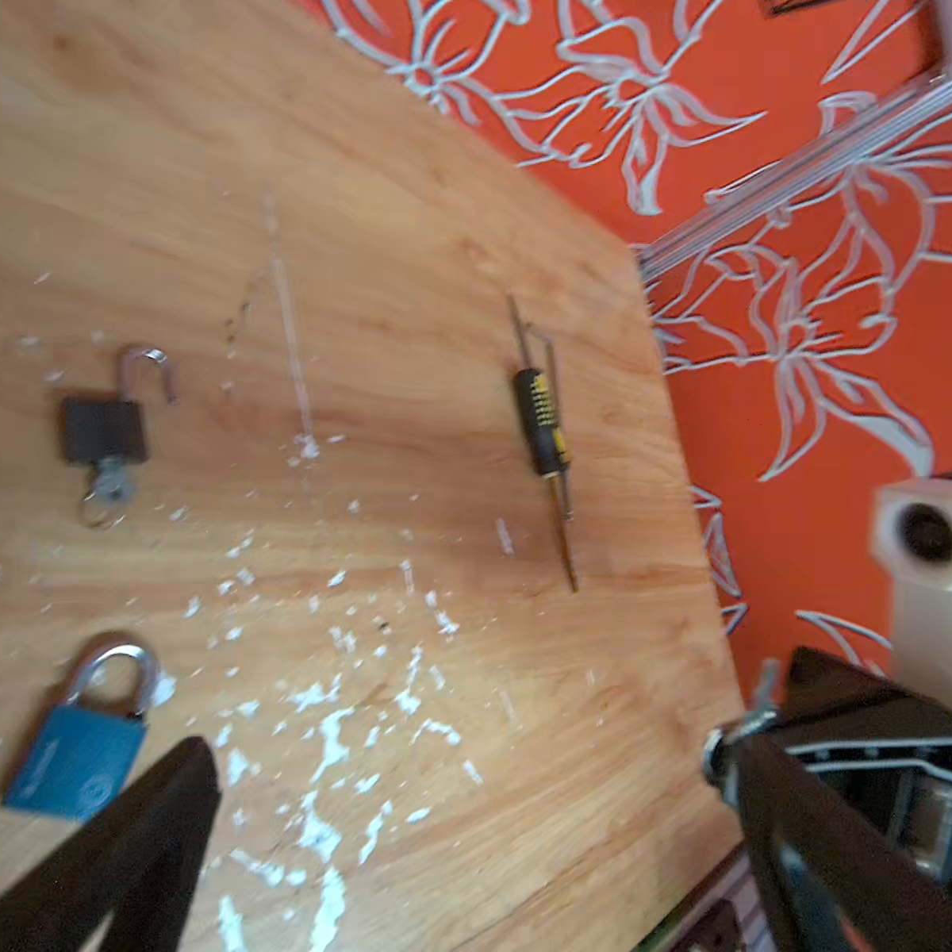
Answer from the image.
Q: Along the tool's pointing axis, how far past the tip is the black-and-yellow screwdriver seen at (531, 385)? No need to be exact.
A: About 0.39 meters
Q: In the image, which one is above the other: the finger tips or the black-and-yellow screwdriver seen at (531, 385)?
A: The black-and-yellow screwdriver seen at (531, 385)
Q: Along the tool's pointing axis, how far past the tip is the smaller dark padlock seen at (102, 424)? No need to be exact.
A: About 0.17 meters
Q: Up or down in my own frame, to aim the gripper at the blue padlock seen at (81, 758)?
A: Down
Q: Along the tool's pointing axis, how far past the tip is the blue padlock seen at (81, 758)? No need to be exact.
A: About 0.08 meters
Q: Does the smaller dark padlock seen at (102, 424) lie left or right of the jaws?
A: Left
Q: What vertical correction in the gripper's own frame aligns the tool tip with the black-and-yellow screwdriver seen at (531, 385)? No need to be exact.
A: 0.07 meters down
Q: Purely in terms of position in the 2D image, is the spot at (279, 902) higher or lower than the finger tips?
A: Lower
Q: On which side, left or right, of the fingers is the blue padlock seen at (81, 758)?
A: Left
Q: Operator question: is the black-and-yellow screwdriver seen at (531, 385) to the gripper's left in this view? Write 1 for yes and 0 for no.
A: 0
